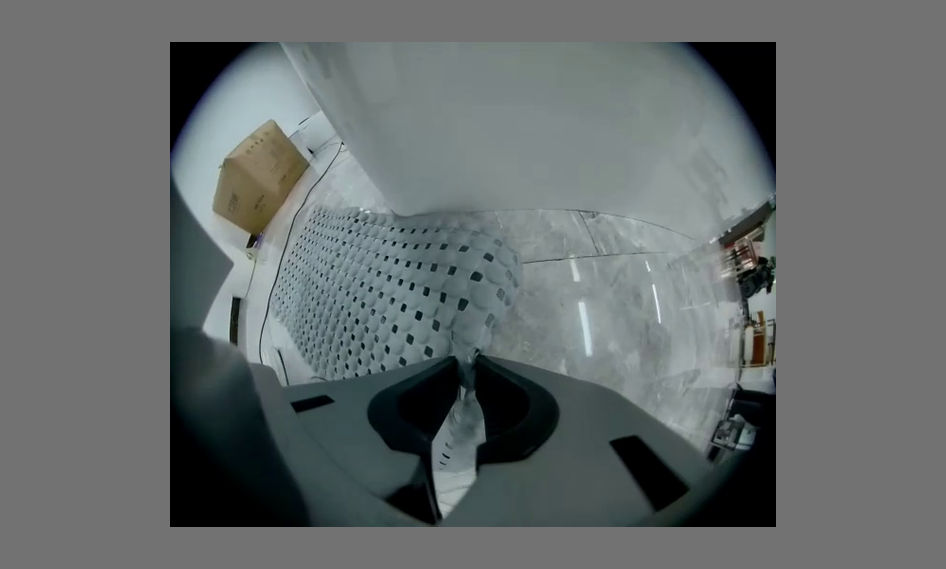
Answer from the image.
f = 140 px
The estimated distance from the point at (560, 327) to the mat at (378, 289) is 0.24 metres.
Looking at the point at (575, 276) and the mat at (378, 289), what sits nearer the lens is the mat at (378, 289).
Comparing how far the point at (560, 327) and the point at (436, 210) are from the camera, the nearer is the point at (560, 327).
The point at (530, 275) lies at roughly 0.19 metres from the camera.
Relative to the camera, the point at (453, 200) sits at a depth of 0.20 metres.
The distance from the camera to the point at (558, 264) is 0.19 metres.
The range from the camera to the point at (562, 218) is 0.21 metres.
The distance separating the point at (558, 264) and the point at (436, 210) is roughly 0.21 metres.
